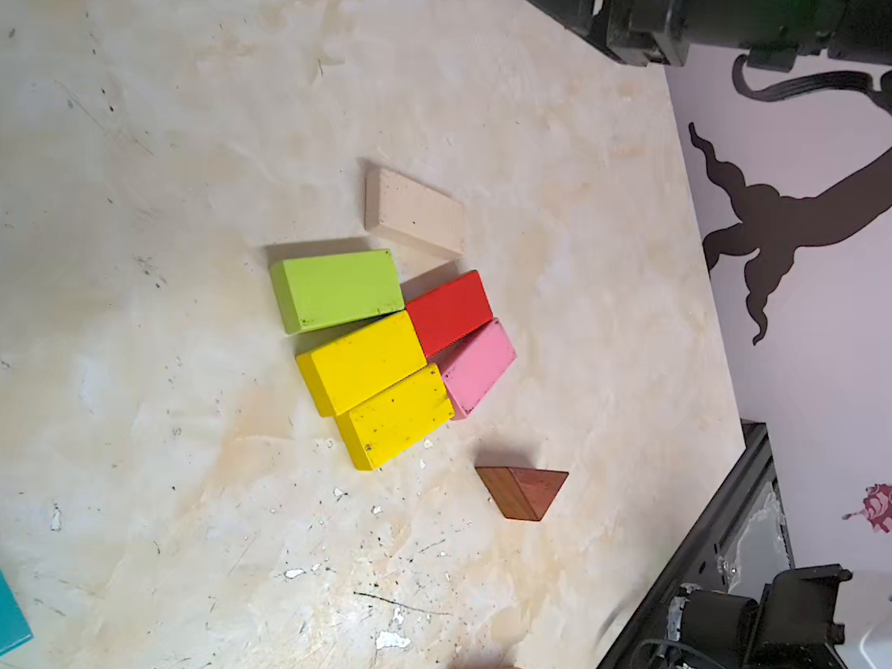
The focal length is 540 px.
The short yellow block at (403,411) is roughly 3.0cm across.
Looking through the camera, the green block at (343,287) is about 25.6cm away.
